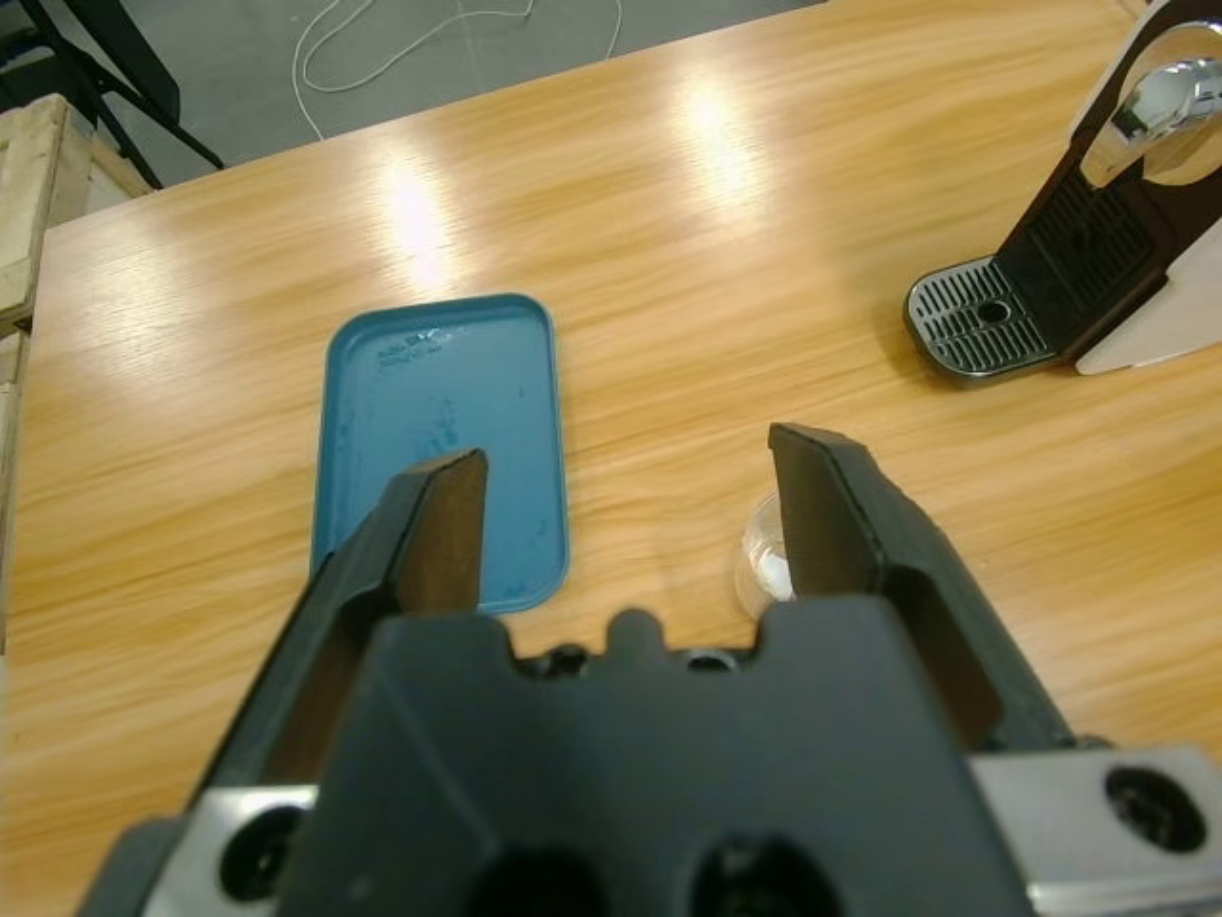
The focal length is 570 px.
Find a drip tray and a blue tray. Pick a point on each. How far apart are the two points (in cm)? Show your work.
Drip tray: pixel (969, 319), depth ≈ 37.3 cm
Blue tray: pixel (443, 377), depth ≈ 41.9 cm
Gap in the image plane ≈ 36.2 cm
Depth gap = 41.9 - 37.3 = 4.6 cm
Distance = sqrt(gap in the image plane^2 + depth gap^2) = sqrt(36.2^2 + 4.6^2) = 36.5 cm
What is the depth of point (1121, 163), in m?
0.25
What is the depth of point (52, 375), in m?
0.46
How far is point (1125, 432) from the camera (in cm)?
36.3
